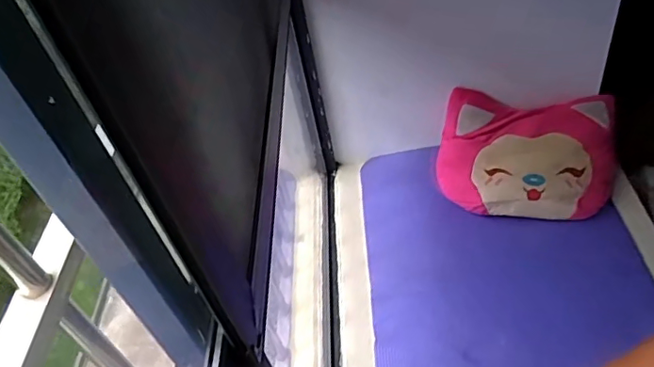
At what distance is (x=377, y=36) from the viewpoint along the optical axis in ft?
4.26

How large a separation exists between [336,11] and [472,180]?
52.2 cm

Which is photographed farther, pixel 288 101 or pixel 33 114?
pixel 288 101

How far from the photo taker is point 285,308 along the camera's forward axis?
4.059 feet

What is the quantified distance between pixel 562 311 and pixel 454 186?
0.38 metres

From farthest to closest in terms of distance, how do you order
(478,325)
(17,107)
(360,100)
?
(360,100) > (478,325) > (17,107)

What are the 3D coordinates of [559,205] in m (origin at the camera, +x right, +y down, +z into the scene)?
(0.551, 0.053, 1.261)

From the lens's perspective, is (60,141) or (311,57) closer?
(60,141)

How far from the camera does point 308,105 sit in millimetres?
1362

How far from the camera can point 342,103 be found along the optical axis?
4.664 feet

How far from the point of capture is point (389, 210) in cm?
141.5

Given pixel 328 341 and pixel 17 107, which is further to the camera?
pixel 328 341

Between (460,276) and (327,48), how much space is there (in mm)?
623

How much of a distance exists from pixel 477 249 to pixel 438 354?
293 millimetres

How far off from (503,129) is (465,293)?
1.417 ft

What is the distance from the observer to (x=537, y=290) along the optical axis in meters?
1.21

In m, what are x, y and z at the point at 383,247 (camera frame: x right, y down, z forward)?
(0.143, 0.164, 1.351)

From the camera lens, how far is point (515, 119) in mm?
1344

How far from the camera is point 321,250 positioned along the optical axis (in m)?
1.35

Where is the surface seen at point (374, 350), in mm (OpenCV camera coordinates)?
(103, 361, 1146)

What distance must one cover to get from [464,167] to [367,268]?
0.35 m

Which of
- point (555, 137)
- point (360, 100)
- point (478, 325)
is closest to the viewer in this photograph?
point (478, 325)

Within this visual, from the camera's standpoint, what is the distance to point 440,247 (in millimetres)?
1303
